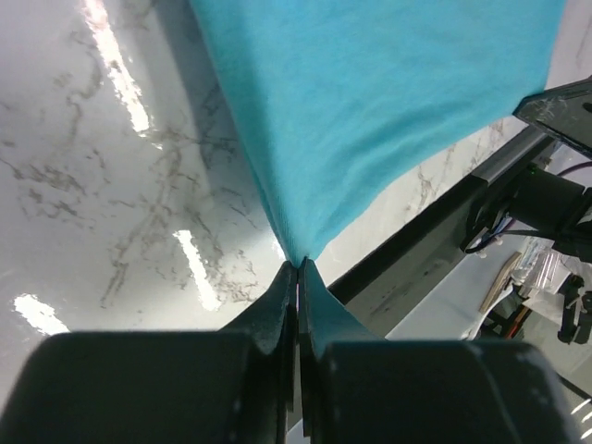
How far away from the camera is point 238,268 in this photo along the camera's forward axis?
0.544 ft

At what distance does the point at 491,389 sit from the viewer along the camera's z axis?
31 millimetres

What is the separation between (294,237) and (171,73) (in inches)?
2.85

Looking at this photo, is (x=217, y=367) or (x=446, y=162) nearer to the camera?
(x=217, y=367)

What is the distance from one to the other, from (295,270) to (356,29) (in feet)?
0.309

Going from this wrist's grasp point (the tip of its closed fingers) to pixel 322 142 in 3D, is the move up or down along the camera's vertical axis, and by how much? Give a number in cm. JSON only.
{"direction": "up", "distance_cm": 5.2}

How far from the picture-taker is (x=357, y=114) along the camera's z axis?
0.158 meters

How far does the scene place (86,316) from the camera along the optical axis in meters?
0.123

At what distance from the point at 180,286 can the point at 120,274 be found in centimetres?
2.7

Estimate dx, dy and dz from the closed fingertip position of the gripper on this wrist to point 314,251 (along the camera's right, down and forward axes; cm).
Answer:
(0.8, -0.7, 0.8)

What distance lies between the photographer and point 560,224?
0.373m

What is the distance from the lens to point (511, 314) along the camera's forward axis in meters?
3.109

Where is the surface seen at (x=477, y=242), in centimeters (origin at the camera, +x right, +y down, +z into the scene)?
(20.8, 2.3, 42.4)

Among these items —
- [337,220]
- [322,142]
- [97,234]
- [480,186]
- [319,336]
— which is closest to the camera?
[319,336]

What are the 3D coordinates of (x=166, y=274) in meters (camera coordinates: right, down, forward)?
(-0.052, 0.019, 0.138)

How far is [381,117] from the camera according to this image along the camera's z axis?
17.1 centimetres

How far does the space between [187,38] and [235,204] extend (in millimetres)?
63

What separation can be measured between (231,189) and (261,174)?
15 mm

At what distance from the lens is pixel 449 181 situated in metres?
0.294

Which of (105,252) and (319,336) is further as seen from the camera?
(105,252)

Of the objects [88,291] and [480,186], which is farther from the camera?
[480,186]

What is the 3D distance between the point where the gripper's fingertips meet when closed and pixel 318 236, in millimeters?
20

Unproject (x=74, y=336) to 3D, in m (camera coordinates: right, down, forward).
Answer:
(-0.021, 0.011, 0.034)

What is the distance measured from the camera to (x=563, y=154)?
521 millimetres

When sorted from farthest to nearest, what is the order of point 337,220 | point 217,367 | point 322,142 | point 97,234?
point 337,220
point 322,142
point 97,234
point 217,367

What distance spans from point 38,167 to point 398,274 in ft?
0.896

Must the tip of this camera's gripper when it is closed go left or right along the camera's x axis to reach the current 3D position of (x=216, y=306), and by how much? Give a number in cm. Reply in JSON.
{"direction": "left", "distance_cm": 3.8}
